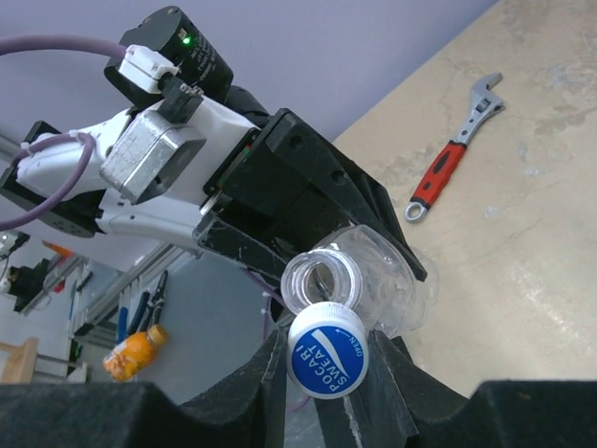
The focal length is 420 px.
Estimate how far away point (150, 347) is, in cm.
80.7
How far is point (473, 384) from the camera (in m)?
0.454
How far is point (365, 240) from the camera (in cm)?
22.0
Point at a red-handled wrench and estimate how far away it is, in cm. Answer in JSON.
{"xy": [485, 102], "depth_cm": 60.3}
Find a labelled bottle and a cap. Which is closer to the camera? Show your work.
Labelled bottle: at (130, 356), depth ~ 78.8 cm
Cap: at (327, 348), depth ~ 13.1 cm
Comparison: 13.1 < 78.8
Closer to the camera: cap
